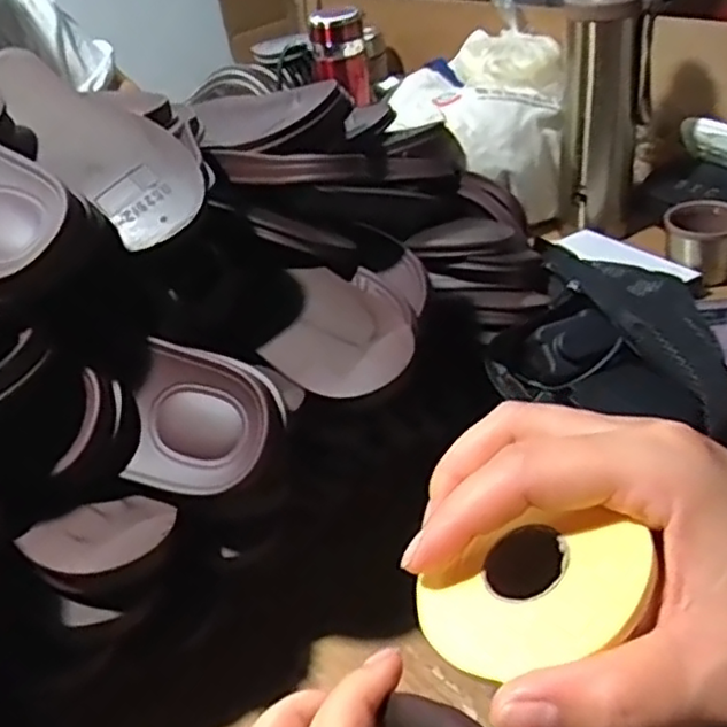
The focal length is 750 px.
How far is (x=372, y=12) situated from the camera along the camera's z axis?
1.19m

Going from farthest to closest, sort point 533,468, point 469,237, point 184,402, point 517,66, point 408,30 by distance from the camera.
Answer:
1. point 408,30
2. point 517,66
3. point 469,237
4. point 184,402
5. point 533,468

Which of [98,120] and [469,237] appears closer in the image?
[98,120]

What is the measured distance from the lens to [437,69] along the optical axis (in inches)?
40.08

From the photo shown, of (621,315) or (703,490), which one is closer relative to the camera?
(703,490)

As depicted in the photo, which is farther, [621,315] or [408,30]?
[408,30]

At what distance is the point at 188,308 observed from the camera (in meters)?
0.47

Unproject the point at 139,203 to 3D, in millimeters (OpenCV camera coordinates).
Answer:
(-136, -97, 453)

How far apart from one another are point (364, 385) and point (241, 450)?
92mm

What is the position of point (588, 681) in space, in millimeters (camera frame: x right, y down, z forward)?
(55, 78, 186)

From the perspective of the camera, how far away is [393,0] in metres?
1.12

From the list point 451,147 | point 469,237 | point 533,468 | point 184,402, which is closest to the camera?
point 533,468

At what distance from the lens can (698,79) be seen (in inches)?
33.10

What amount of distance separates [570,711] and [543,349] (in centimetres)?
44.2

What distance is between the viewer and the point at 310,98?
0.72 m

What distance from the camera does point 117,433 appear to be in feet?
1.35

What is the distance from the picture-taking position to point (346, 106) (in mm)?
757

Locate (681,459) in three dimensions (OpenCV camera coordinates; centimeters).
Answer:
(8.6, 2.6, 20.6)

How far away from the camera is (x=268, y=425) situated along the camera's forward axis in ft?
1.29

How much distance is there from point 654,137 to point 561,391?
1.552ft

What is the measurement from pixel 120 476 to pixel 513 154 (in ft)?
1.91

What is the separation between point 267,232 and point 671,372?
0.31m

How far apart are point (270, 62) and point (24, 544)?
79.1 cm
